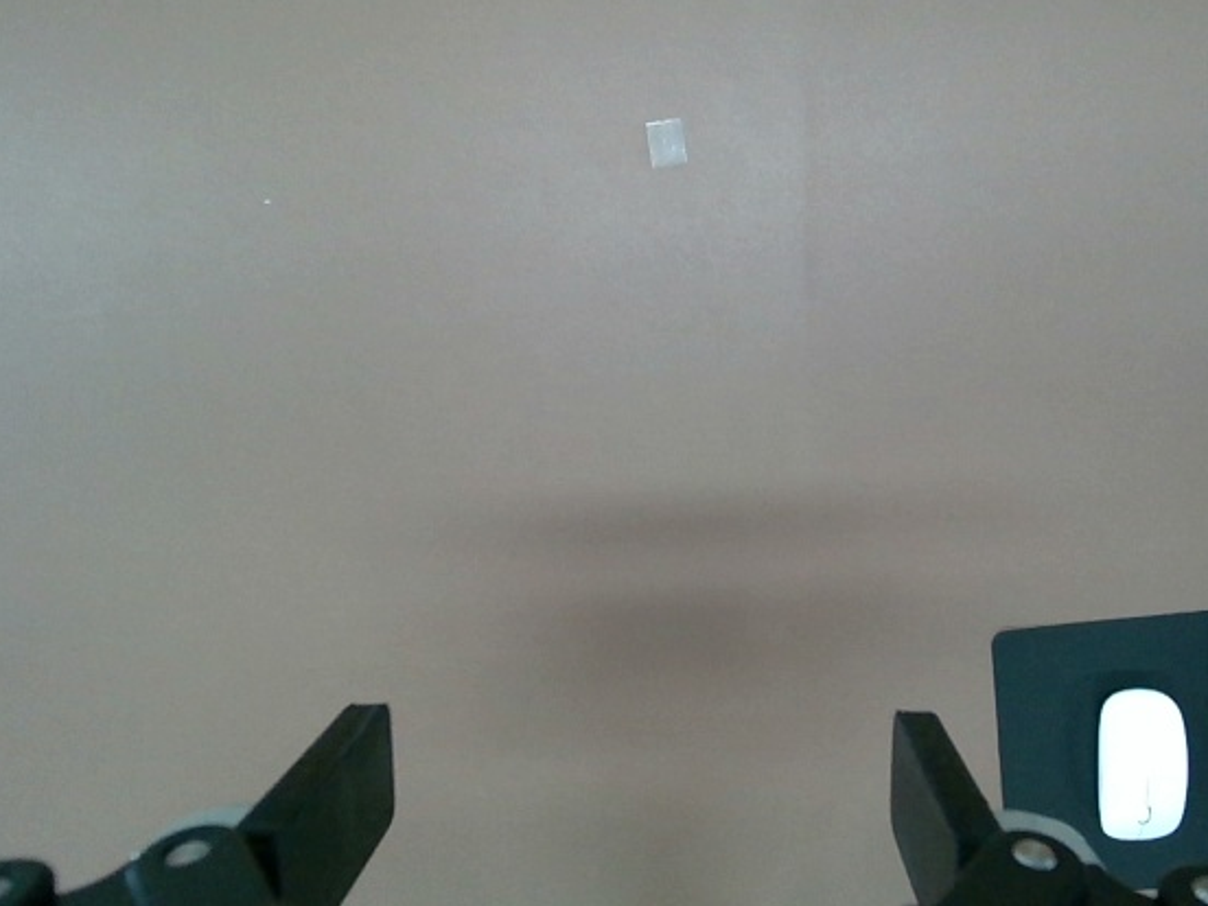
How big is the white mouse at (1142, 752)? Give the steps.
Physical size ≈ 10.9 cm
Opposite edges: (1142, 690), (1142, 839)
Size in pixels = 839 - 690 = 149 px
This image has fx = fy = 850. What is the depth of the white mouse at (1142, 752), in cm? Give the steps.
Distance = focal length × physical size / size in pixels = 850 × 10.9 / 149 = 62.2 cm
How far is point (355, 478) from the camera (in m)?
0.60
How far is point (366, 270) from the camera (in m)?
0.58
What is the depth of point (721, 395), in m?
0.58
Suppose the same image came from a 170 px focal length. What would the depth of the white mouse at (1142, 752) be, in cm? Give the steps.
Distance = focal length × physical size / size in pixels = 170 × 10.9 / 149 = 12.4 cm
